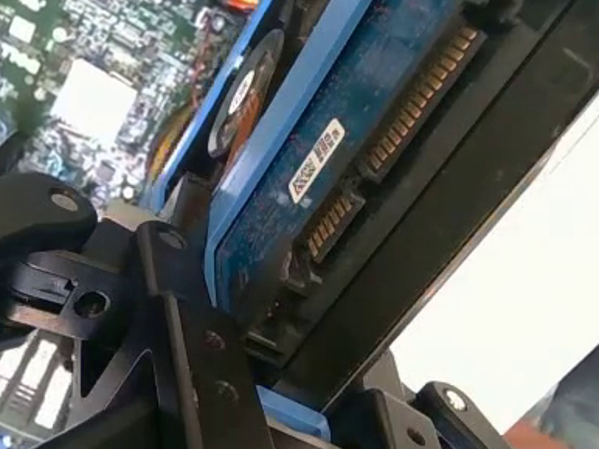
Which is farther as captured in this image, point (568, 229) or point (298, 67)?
point (568, 229)

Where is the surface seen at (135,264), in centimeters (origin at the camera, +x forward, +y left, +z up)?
(10.6, 2.9, -0.7)

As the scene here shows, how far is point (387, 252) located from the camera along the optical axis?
102 millimetres

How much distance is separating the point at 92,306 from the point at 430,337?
47.3 cm

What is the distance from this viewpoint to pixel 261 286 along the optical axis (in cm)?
11.0

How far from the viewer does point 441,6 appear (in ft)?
0.321

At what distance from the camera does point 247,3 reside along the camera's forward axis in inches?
15.92

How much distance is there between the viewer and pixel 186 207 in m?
0.147

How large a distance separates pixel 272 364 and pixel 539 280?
0.469 metres

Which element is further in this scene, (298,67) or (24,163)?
(24,163)

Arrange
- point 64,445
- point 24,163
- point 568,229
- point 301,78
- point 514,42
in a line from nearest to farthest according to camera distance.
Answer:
point 64,445 < point 514,42 < point 301,78 < point 24,163 < point 568,229

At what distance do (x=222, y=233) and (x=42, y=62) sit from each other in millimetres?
333

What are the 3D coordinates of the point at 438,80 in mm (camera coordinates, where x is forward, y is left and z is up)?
(95, -20, 21)

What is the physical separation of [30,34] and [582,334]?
513mm

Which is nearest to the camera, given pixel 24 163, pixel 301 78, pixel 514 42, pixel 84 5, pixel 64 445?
pixel 64 445

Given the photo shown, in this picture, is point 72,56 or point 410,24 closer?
point 410,24

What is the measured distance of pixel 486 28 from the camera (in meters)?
0.092

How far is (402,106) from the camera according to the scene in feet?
0.325

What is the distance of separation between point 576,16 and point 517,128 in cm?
1.6

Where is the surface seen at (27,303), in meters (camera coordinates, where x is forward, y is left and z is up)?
(0.101, 0.047, -0.014)

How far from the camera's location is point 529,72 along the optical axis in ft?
0.299

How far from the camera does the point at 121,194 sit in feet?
1.460

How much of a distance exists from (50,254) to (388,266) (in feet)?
0.183
